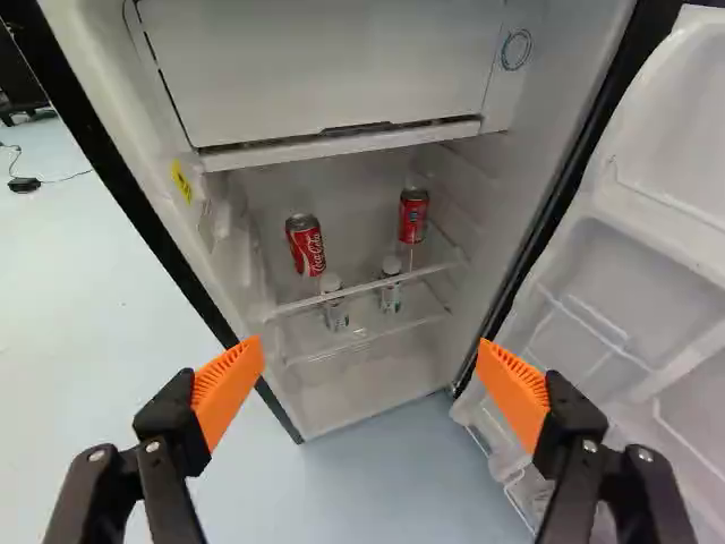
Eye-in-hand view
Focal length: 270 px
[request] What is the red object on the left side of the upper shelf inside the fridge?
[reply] A Coca-Cola can
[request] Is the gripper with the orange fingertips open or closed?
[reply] Open
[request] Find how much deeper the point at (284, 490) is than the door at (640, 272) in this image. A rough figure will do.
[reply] The point at (284, 490) sits 14in further back.
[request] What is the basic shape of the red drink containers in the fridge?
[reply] Cylindrical
